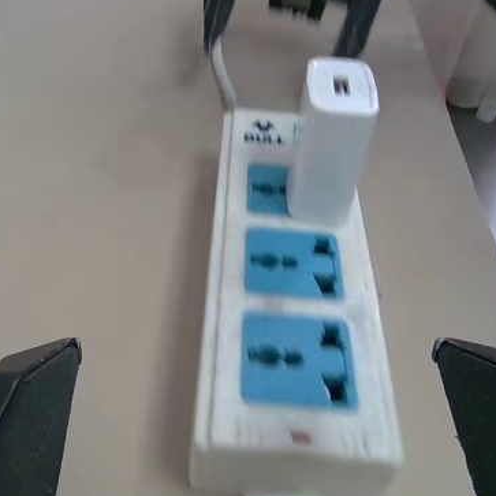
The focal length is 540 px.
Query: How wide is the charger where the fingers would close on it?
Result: Approximately 0.9 inches.
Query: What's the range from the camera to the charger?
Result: Approximately 6.6 inches.
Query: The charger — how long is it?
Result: Approximately 2.2 inches.
